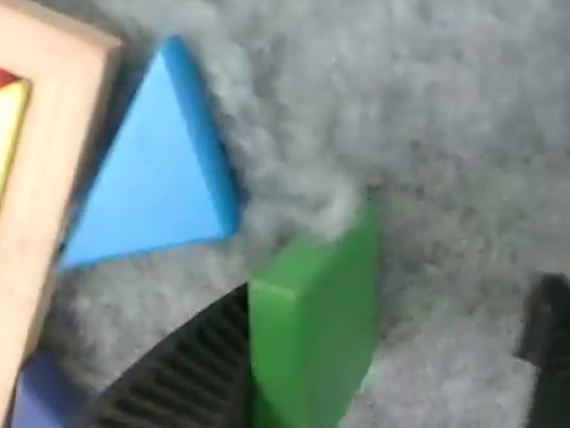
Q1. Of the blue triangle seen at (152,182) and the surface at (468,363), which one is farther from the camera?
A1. The surface at (468,363) is the more distant one.

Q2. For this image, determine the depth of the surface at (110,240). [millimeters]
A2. Looks like 105 mm.

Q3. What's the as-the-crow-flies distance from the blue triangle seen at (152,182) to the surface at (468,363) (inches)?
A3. Estimated: 2.9 in.

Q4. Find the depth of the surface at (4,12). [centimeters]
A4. 9.0 cm from the camera.

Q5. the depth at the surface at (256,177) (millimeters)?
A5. About 108 mm from the camera.

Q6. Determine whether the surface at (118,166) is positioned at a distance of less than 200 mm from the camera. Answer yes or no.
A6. yes

